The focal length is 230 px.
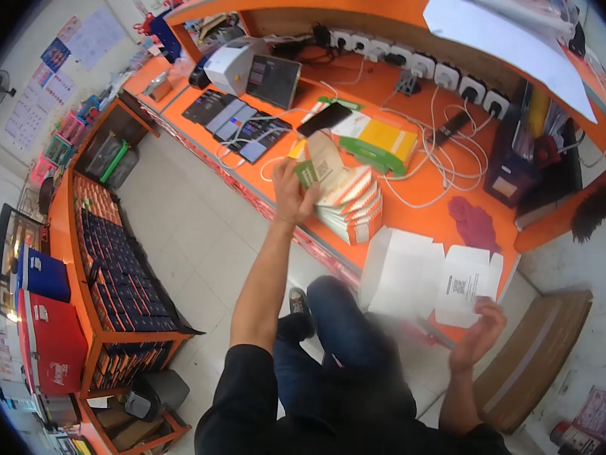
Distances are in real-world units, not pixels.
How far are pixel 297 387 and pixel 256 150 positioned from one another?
2.211ft

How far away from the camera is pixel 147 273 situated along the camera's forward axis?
1455 millimetres

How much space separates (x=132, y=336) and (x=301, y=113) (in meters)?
1.31

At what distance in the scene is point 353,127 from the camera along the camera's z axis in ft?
1.91

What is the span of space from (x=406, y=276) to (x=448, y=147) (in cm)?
38.1

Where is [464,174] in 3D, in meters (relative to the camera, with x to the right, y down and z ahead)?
(0.418, -0.143, 0.489)

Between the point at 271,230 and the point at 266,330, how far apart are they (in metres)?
0.19

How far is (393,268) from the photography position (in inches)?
18.27

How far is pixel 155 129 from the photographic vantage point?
208.1cm

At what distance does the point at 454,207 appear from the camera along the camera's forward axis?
46.2 cm

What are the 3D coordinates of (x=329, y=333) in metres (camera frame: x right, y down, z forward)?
(0.071, 0.288, 0.587)

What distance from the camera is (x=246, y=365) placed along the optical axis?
27.8 cm

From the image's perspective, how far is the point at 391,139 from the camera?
1.762 ft

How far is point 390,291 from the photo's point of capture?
45.2 cm

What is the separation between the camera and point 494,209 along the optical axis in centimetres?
42.5

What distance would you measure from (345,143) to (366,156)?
65mm

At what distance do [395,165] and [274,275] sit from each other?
37.8 centimetres

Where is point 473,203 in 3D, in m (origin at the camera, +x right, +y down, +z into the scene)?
(0.406, -0.061, 0.447)
